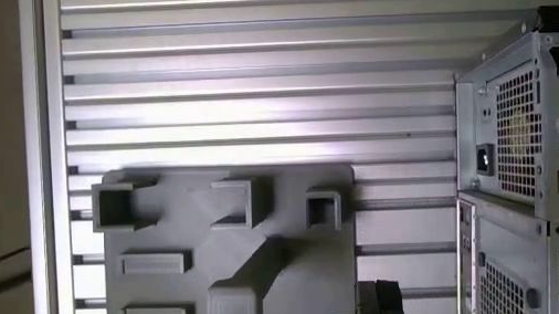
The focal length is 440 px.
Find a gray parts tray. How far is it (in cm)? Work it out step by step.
Pixel: (221, 255)
Edge pixels: (107, 272), (353, 240)
Size in the image = √((353 - 107)² + (272 - 240)²) = 248 px
True size ≈ 21.6 cm
Depth = focal length · true size / size in the image = 440 · 21.6 / 248 = 38.3 cm
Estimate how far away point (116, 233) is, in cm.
37.5
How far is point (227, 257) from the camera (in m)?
0.374
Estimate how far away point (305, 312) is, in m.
0.374
